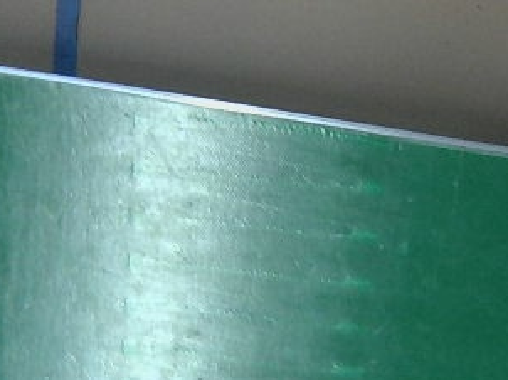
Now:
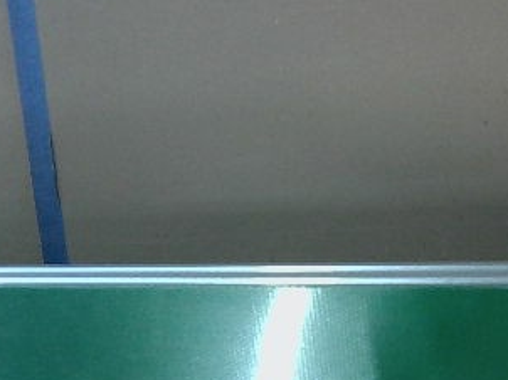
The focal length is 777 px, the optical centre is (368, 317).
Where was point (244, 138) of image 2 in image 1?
[251, 17]
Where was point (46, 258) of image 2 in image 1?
hidden
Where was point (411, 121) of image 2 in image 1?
[390, 30]
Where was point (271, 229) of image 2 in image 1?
[259, 97]
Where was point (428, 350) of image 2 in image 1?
[385, 187]
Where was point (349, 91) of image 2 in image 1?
out of view
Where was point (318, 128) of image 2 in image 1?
[315, 21]
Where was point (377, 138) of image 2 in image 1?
[361, 38]
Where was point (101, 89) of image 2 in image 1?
out of view
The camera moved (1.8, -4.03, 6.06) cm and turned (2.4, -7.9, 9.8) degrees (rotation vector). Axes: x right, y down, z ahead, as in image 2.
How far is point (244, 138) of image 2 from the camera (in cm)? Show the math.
Match in image 1: (251, 17)
Lens distortion: small
Without the rotation = (251, 17) rotated by (-2.4, 7.9, -9.8) degrees = (314, 72)
Shift in x = 314 - 244 = 70 px
Pixels from centre = 314 - 368 = -54 px
Depth = (focal length * move right - pixels from centre * move ahead) / shift = (777 * 1.8 - (-54) * 6.06) / 70 = (1398.6 - (-327.24)) / 70 = 1725.84 / 70 = 24.7 cm
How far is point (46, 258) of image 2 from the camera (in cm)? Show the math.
Match in image 1: hidden, so can't triangulate
Estimated depth: about 27.7 cm
